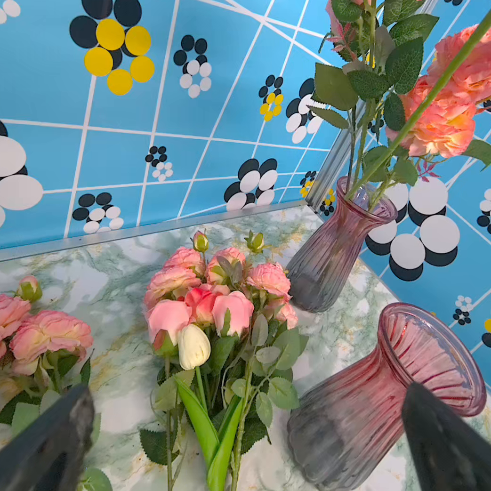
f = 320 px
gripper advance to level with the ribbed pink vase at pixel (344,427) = 143 millimetres.
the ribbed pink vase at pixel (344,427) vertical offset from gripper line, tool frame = Down 244 millimetres.
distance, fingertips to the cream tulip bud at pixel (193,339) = 288 millimetres.
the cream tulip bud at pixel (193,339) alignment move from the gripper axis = Left 55 millimetres, down 192 millimetres.
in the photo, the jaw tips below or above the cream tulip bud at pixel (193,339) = Below.
